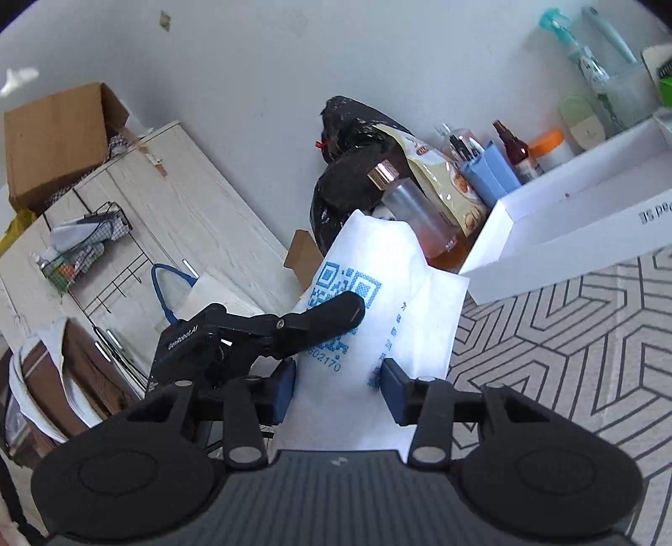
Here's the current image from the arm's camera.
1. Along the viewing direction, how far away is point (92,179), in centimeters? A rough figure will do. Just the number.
91
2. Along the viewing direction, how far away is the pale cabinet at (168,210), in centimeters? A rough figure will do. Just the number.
105
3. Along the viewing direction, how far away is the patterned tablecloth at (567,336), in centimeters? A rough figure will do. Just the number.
18
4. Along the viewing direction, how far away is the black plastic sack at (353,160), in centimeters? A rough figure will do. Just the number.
53
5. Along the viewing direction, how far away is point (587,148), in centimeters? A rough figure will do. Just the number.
34
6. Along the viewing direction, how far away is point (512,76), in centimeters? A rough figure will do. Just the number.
36
